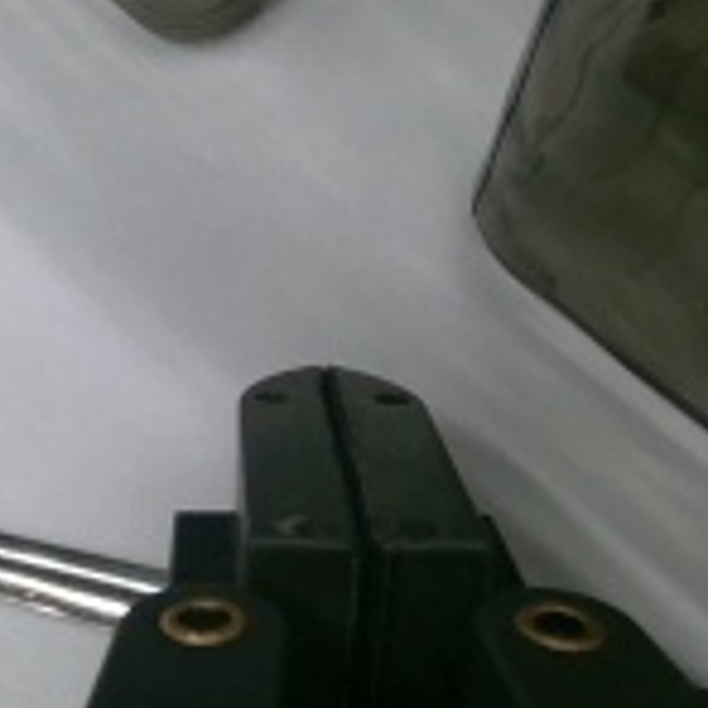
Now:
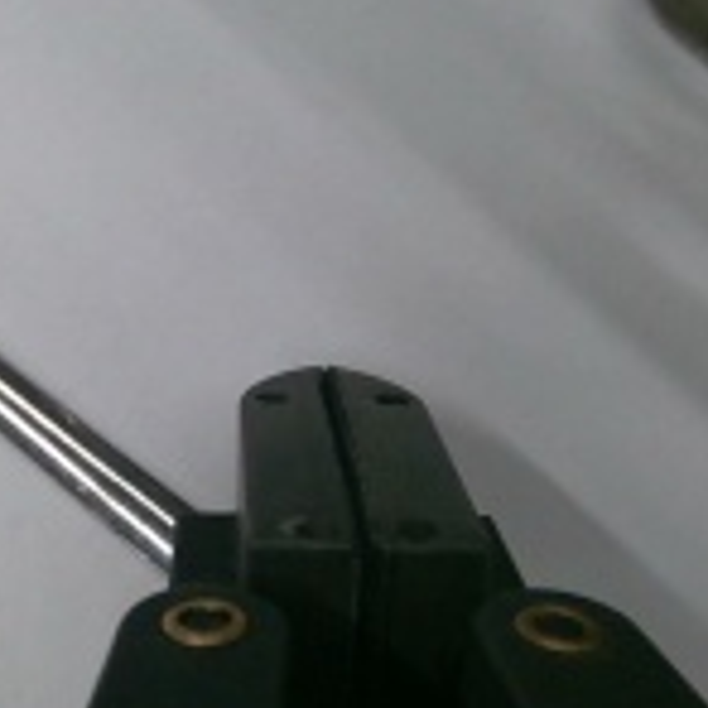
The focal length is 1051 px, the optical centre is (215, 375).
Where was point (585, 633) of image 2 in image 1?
on the gripper
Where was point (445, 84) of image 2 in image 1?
[289, 327]
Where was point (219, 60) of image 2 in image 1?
[60, 305]
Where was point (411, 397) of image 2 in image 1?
on the gripper
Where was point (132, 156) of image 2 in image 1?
out of view
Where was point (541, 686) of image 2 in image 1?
on the gripper
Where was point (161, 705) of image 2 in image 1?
on the gripper
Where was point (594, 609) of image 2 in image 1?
on the gripper
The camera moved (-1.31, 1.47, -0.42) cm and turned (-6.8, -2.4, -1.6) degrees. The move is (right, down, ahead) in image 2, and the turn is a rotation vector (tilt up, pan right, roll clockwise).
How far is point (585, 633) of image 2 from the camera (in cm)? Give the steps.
Match in image 1: it moves with the camera, so can't triangulate
Estimated depth ≈ 6.7 cm
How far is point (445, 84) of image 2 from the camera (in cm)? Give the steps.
Match in image 1: (289, 327)
Lens distortion: small
Corrected for the turn = (289, 327) rotated by (6.8, 2.4, 1.6) degrees = (338, 203)
Parallax in y = 203 - 84 = 119 px
Pixels from centre = 203 - 375 = -172 px
Depth = (focal length * move down - pixels from centre * move ahead) / parallax = (1051 * 1.47 - (-172) * (-0.42)) / 119 = (1544.97 - 72.24) / 119 = 1472.73 / 119 = 12.4 cm
